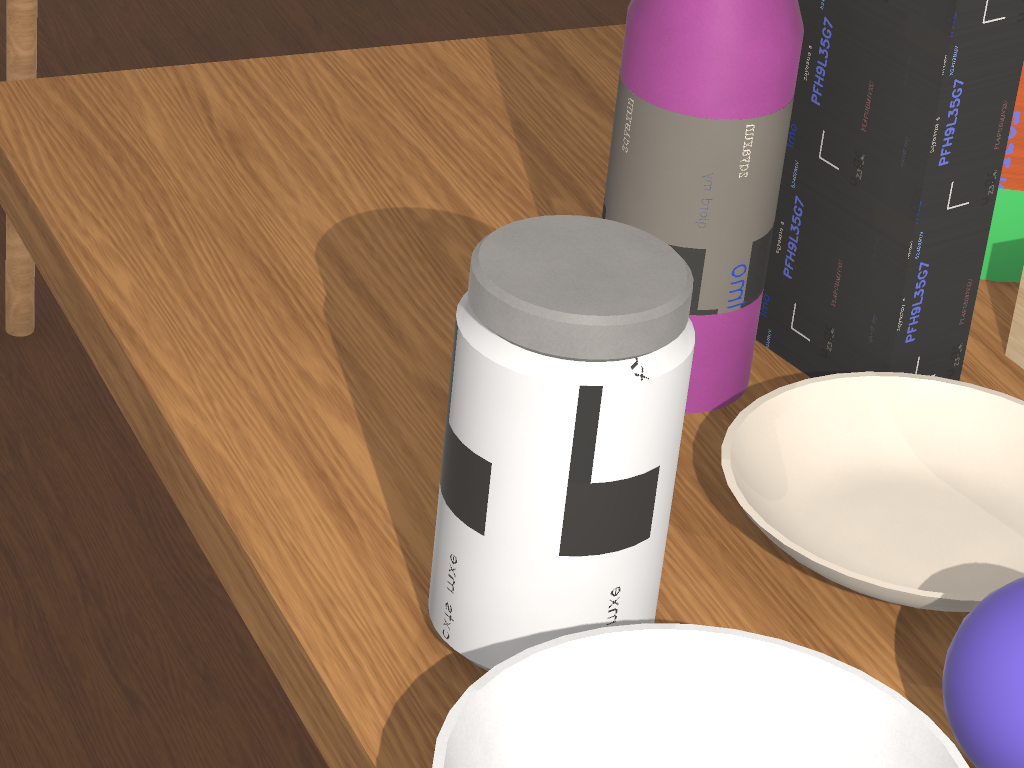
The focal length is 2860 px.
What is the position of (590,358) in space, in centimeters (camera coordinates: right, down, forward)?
(2.2, -0.7, 80.6)

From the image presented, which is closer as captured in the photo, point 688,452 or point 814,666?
point 814,666

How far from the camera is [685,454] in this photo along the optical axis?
0.989 metres

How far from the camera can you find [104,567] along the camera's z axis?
249.4cm

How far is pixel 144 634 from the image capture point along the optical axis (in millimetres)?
2415

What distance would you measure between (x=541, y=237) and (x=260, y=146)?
34.8cm

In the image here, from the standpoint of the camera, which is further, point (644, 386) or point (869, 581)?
point (869, 581)

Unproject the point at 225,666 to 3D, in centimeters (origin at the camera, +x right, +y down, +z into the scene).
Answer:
(-23.9, 23.5, 238.8)

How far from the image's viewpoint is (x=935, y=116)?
95.6 cm

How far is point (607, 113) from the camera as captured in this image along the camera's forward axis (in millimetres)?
1221

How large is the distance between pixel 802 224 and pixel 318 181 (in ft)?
0.711

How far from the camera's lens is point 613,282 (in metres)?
0.819

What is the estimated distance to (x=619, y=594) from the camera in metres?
0.851

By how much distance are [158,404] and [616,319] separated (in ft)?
0.791

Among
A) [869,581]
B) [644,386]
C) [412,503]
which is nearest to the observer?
[644,386]

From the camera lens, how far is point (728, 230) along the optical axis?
3.206 feet

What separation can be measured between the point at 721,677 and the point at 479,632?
0.077m

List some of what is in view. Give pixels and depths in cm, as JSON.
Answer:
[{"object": "jar", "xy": [560, 434], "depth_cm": 81.5}]
